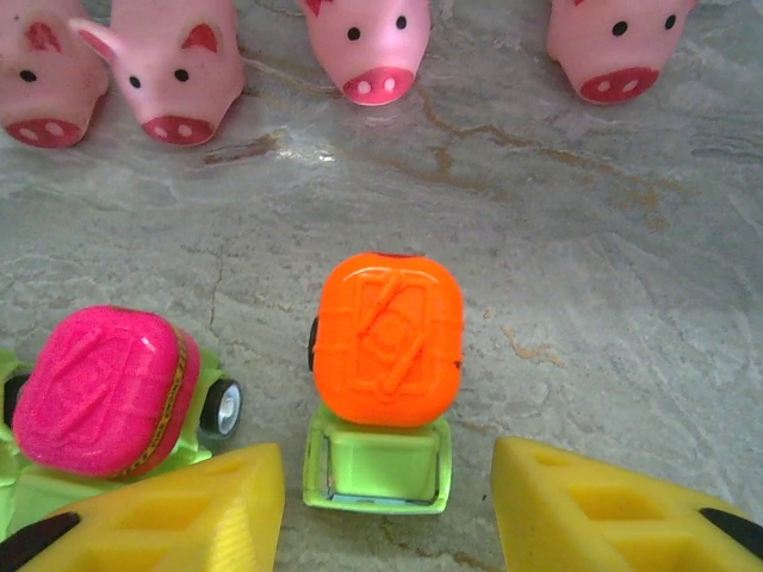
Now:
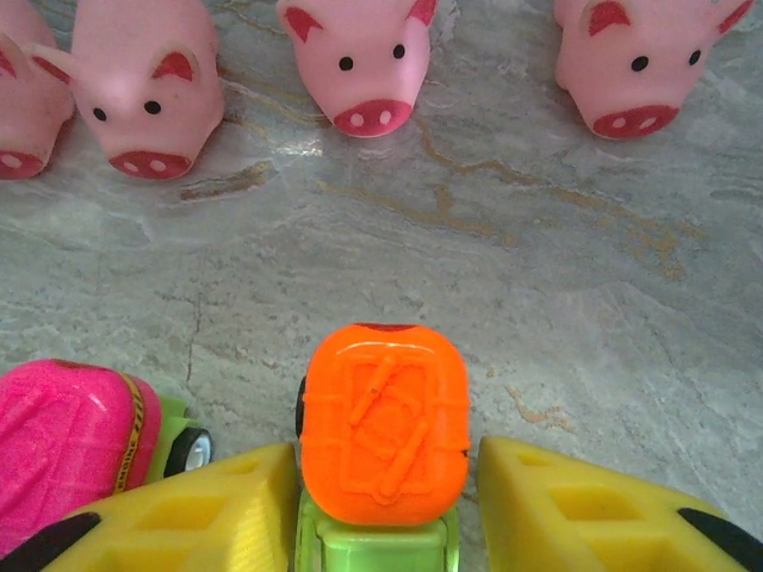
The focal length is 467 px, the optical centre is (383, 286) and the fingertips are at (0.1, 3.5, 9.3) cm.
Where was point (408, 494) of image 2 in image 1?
[406, 394]
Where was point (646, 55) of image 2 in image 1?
[626, 20]
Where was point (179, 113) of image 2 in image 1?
[205, 82]
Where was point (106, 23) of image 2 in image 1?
[142, 2]
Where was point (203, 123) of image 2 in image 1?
[225, 92]
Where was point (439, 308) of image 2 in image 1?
[439, 257]
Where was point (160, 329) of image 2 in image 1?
[186, 278]
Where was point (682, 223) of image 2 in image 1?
[665, 179]
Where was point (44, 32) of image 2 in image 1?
[85, 14]
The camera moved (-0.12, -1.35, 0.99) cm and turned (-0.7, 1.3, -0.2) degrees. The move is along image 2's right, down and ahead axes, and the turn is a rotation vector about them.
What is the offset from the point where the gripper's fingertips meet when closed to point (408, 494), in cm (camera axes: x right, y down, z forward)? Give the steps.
In image 1: (406, 394)
Lens distortion: small
Corrected for the turn = (406, 394) rotated by (0.7, -1.3, 0.2) degrees = (395, 388)
Shift in y = 388 − 494 = -106 px
Pixels from centre = 388 − 286 = 102 px
Depth = (focal length × move down − pixels from centre × move ahead) / shift = (467 × (-1.35) − 102 × 0.99) / (-106) = (-630.45 − 100.98) / (-106) = -731.43 / (-106) = 6.9 cm
Right of the camera = (x − centre x) × depth / focal length = (408 − 383) × 6.9 / 467 = 0.4 cm
Down from the camera = (y − centre y) × depth / focal length = (494 − 286) × 6.9 / 467 = 3.1 cm
Offset = (right, down, depth) − fingertips = (0.4, 3.1, 6.9) − (0.1, 3.5, 9.3) = (0.3, -0.4, -2.4) cm
Between the fingers? maybe
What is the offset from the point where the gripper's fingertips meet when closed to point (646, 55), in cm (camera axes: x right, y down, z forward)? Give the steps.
In image 1: (626, 20)
Lens distortion: small
Corrected for the turn = (626, 20) rotated by (0.7, -1.3, 0.2) degrees = (615, 16)
Shift in y = 16 − 55 = -39 px
Pixels from centre = 16 − 286 = -270 px
Depth = (focal length × move down − pixels from centre × move ahead) / shift = (467 × (-1.35) − (-270) × 0.99) / (-39) = (-630.45 − (-267.3)) / (-39) = -363.15 / (-39) = 9.3 cm
Right of the camera = (x − centre x) × depth / focal length = (646 − 383) × 9.3 / 467 = 5.2 cm
Down from the camera = (y − centre y) × depth / focal length = (55 − 286) × 9.3 / 467 = -4.6 cm
Offset = (right, down, depth) − fingertips = (5.2, -4.6, 9.3) − (0.1, 3.5, 9.3) = (5.1, -8.1, 0.0) cm
Between the fingers? no
